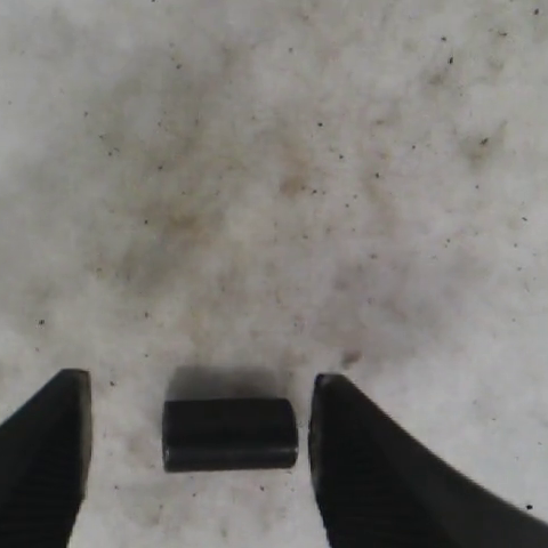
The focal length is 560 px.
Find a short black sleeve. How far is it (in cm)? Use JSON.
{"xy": [230, 434], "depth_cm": 14.3}
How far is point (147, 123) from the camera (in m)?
0.15
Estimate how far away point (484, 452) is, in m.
0.17
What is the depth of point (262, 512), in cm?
16.3
